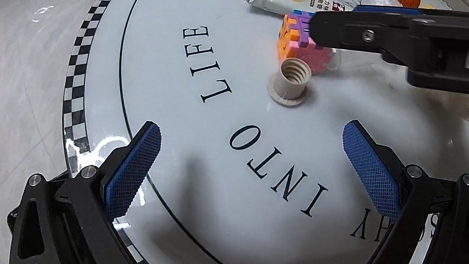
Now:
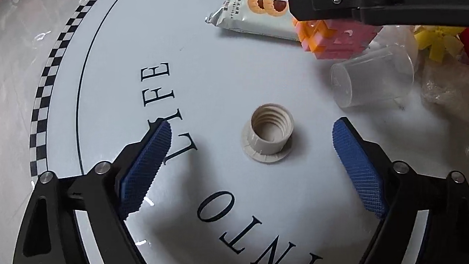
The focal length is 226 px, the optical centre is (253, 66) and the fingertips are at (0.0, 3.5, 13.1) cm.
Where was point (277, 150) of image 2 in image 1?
[296, 96]
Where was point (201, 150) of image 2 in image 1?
[235, 92]
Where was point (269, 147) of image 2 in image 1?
[292, 90]
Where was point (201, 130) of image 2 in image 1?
[235, 78]
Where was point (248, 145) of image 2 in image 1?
[273, 91]
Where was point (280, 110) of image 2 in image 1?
[300, 63]
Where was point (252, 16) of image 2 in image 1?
out of view
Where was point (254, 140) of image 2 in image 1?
[278, 87]
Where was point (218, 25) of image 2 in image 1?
[250, 2]
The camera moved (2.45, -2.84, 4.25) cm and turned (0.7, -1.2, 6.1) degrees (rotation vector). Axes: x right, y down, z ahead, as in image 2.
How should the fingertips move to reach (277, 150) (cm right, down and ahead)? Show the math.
Same point in image 1: (296, 96)
Lens distortion: too large to triangulate
Estimated depth ≈ 12.8 cm
Right of the camera ≈ 1.4 cm
Down from the camera ≈ 5.0 cm
From the fingertips = (right, down, depth) − fingertips = (1.4, 5.0, 12.8) − (0.0, 3.5, 13.1) = (1.4, 1.5, -0.3) cm
If I closed now, would that point be between the fingertips? maybe
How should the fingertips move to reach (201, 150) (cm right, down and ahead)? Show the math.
Same point in image 1: (235, 92)
Lens distortion: too large to triangulate
Estimated depth ≈ 13.2 cm
Right of the camera ≈ -3.3 cm
Down from the camera ≈ 5.2 cm
From the fingertips = (right, down, depth) − fingertips = (-3.3, 5.2, 13.2) − (0.0, 3.5, 13.1) = (-3.3, 1.7, 0.1) cm
If I closed now, would that point be between the fingertips? maybe
